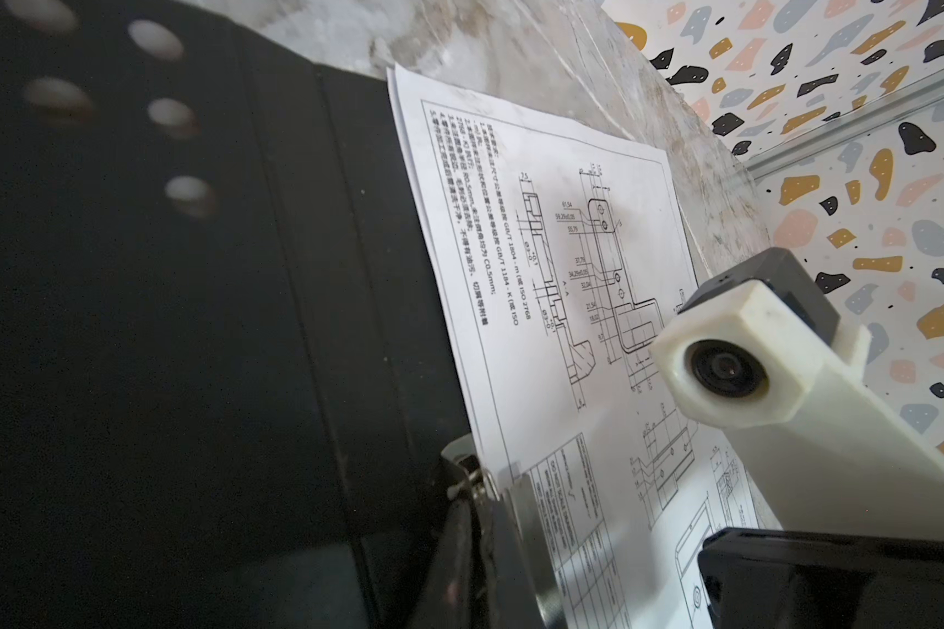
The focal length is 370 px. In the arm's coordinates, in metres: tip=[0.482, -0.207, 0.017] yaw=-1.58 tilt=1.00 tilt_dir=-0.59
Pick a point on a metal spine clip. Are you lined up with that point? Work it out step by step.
Metal spine clip: at (470, 483)
Spot straight below the gripper: (464, 526)
Offset right in the image ≈ -0.003 m
Offset up in the image ≈ 0.010 m
Image right, in the arm's axes = (cos(yaw), sin(yaw)) = (cos(-1.58), sin(-1.58)) = (-0.009, -1.000)
Image up, in the arm's axes = (-sin(yaw), cos(yaw)) = (1.000, -0.009)
Move = offset right × image right + offset up × image up = -0.003 × (-0.009, -1.000) + 0.010 × (1.000, -0.009) = (0.010, 0.003) m
Target = tip + move = (0.482, -0.207) + (0.010, 0.003) = (0.492, -0.204) m
Distance to move = √(0.010² + 0.003²) = 0.010 m
Lined up (within 0.02 m)? 0.010 < 0.02, so yes
